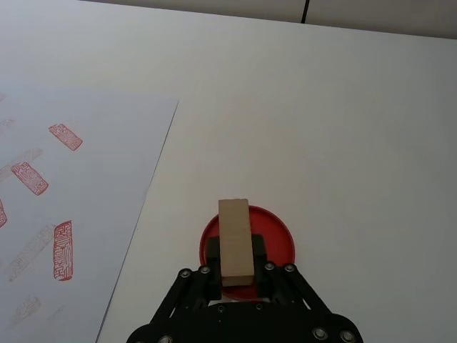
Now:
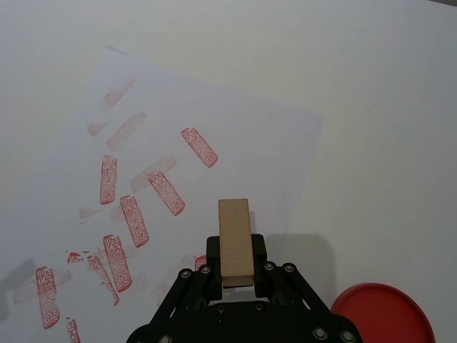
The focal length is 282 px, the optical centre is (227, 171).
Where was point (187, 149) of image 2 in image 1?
[53, 140]
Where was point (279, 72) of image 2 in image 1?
[139, 74]
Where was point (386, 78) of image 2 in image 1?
[226, 67]
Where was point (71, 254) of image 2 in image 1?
out of view
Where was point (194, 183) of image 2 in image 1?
[58, 165]
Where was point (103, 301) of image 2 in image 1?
out of view
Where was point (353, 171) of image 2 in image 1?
[204, 134]
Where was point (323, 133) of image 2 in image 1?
[178, 111]
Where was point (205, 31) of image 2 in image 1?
[75, 54]
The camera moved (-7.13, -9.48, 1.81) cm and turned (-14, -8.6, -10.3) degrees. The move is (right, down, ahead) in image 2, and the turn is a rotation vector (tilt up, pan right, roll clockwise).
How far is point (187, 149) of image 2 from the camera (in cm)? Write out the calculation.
Match in image 1: (53, 140)
Lens distortion: small
With the camera's turn undone = (53, 140) rotated by (14, 8.6, 10.3) degrees = (111, 45)
Disparity in y = 45 − 149 = -104 px
Pixels from centre = 45 − 171 = -126 px
Depth = (focal length × move down − pixels from centre × move ahead) ÷ disparity = (282 × (-9.48) − (-126) × 1.81) ÷ (-104) = (-2673.36 − (-228.06)) ÷ (-104) = -2445.3 ÷ (-104) = 23.5 cm
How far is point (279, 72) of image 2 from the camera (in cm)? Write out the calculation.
Match in image 1: (139, 74)
Lens distortion: small
With the camera's turn undone = (139, 74) rotated by (14, 8.6, 10.3) degrees = (202, -19)
Disparity in y = -19 − 72 = -91 px
Pixels from centre = -19 − 171 = -190 px
Depth = (focal length × move down − pixels from centre × move ahead) ÷ disparity = (282 × (-9.48) − (-190) × 1.81) ÷ (-91) = (-2673.36 − (-343.9)) ÷ (-91) = -2329.46 ÷ (-91) = 25.6 cm
